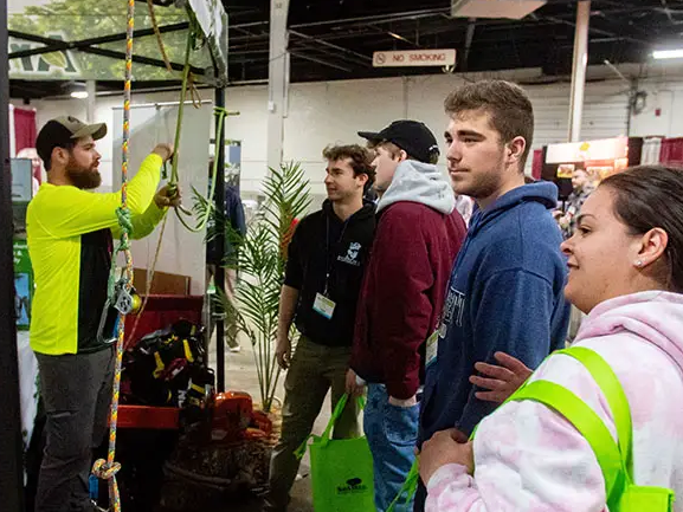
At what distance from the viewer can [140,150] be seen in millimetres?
4137

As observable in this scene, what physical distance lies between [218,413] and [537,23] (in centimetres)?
865

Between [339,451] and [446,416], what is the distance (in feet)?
2.98

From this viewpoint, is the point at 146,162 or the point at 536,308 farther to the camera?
the point at 146,162

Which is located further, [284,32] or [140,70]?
[284,32]

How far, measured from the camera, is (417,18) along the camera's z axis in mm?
8620

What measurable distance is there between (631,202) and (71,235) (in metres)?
1.93

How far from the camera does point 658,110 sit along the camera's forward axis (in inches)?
418

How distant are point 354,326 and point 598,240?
174 cm

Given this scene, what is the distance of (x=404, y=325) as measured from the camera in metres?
2.15

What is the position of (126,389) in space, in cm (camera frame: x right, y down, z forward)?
(-116, 72, 299)

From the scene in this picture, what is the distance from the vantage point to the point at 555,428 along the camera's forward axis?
2.35 feet

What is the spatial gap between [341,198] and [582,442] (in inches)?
85.4

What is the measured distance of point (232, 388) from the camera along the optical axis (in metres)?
5.09

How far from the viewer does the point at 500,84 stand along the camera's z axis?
165 cm

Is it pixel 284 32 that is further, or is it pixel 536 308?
pixel 284 32

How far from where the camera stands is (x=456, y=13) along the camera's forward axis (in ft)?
20.9

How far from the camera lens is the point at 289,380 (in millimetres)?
2784

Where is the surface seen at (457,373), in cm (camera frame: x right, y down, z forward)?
(31, 31, 154)

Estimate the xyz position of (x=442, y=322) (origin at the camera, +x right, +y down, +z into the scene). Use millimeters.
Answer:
(289, 193, 1681)

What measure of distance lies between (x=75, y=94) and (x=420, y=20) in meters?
7.37

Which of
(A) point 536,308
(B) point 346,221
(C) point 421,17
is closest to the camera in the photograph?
(A) point 536,308

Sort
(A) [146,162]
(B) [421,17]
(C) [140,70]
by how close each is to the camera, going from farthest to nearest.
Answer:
(B) [421,17]
(C) [140,70]
(A) [146,162]
